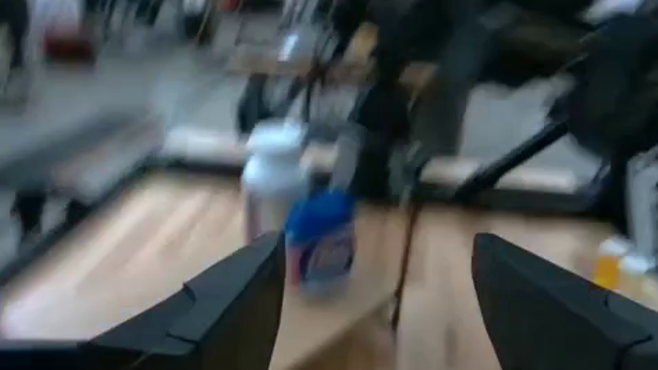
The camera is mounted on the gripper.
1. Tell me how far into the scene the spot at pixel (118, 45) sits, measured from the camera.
approximately 5162 millimeters
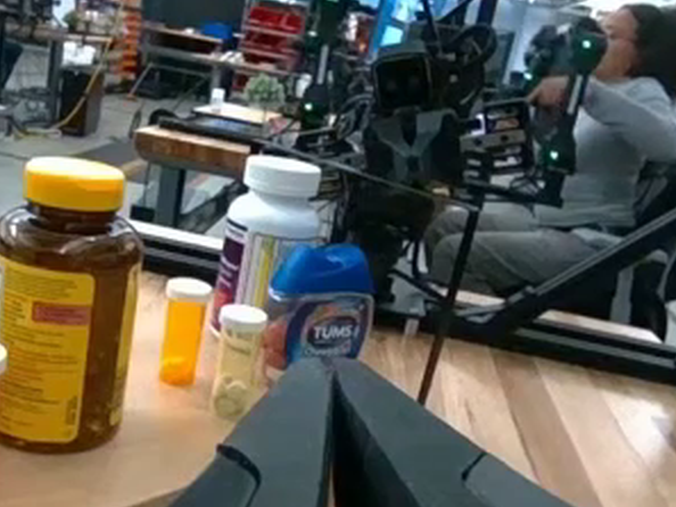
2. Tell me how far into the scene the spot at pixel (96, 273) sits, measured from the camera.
approximately 334 millimeters
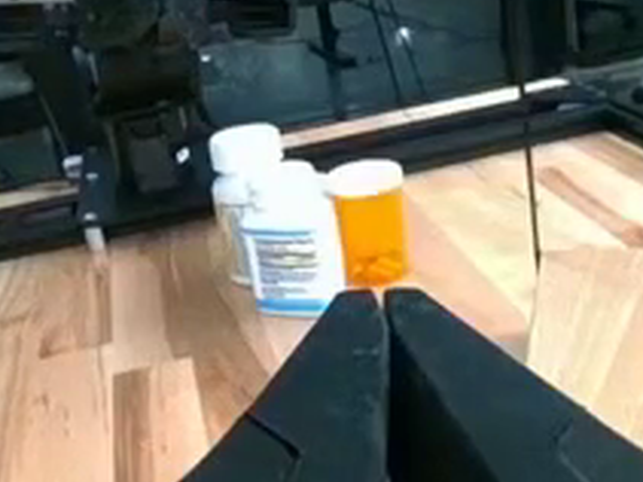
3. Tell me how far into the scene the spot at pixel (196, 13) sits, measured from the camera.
approximately 577 millimeters
